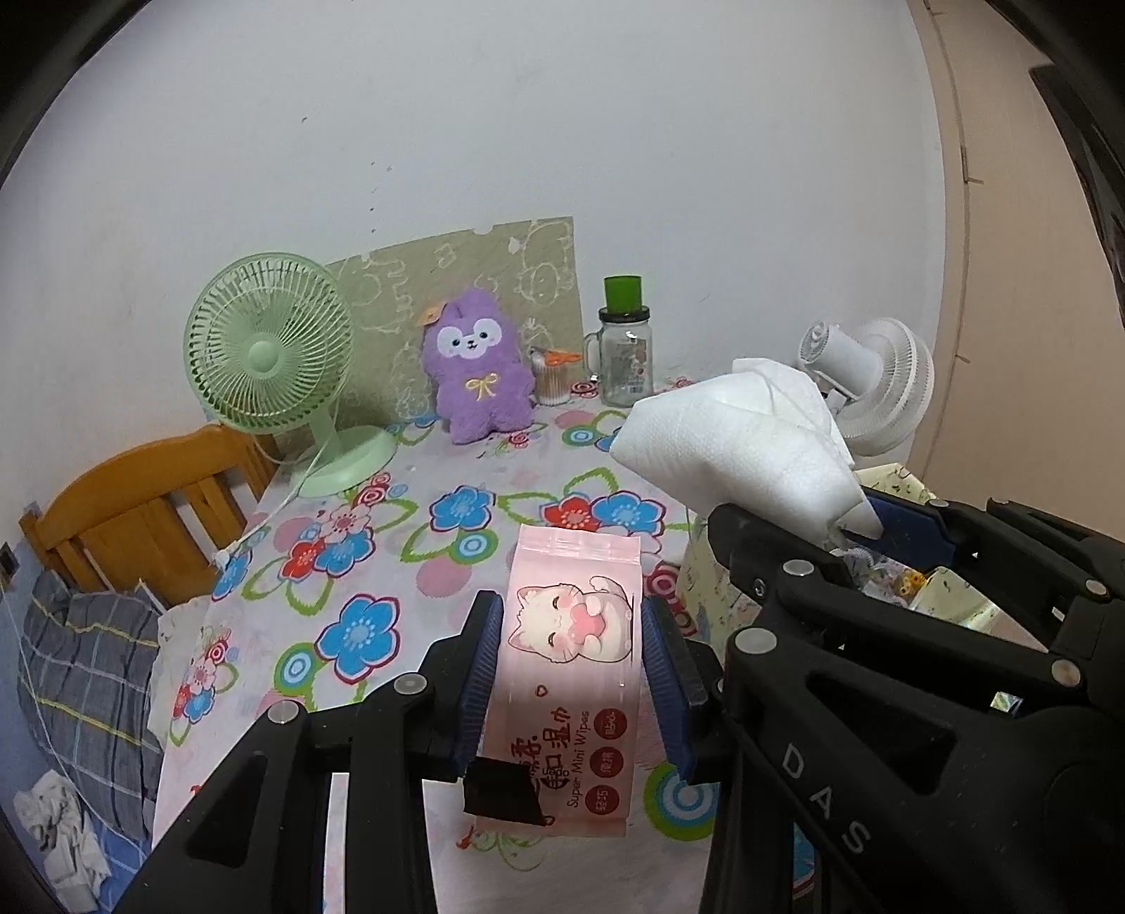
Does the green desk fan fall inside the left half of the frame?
Yes
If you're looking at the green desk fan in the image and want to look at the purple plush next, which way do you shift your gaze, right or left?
Right
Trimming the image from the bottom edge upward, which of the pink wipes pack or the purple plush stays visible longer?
The purple plush
